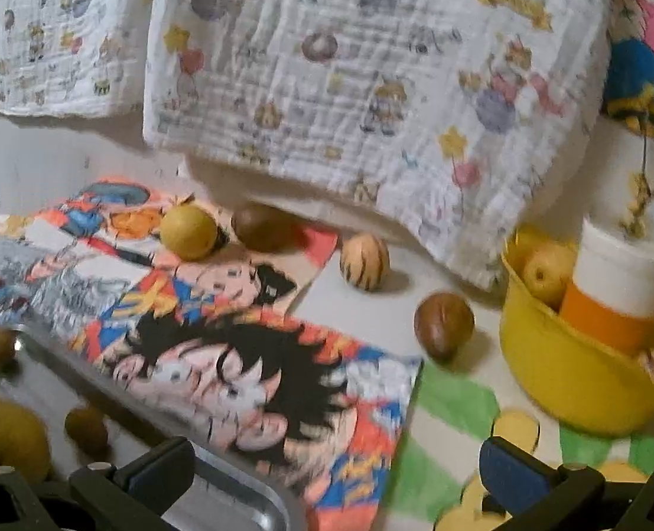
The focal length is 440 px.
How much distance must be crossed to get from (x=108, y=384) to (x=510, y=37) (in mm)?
416

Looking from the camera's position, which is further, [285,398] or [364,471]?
[285,398]

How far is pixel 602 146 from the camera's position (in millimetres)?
359

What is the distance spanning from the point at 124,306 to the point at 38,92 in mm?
466

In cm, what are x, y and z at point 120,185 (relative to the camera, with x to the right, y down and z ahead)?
(-28.4, -12.0, 56.2)

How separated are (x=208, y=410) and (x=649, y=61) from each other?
49.0 centimetres

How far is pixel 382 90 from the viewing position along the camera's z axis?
0.40 m

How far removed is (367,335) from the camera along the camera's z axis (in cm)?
38.3

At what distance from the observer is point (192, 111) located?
43.5 cm

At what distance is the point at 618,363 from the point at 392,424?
160 mm

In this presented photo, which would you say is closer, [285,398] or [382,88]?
[285,398]

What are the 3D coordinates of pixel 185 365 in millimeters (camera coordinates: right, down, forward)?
(-106, 72, 311)

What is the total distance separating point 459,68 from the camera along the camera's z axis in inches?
14.04

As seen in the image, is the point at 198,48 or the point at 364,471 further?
the point at 198,48

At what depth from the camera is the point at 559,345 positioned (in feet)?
0.90

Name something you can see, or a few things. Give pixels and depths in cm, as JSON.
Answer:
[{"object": "yellow fruit", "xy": [189, 232], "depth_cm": 42.4}, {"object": "dark brown fruit", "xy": [264, 226], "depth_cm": 46.8}, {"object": "striped fruit", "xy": [363, 261], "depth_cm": 42.7}, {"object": "steel tray", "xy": [238, 512], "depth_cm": 21.0}, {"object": "yellow bowl", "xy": [581, 377], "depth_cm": 26.9}]

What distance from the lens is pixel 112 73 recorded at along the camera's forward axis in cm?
47.1

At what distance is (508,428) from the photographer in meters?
0.30
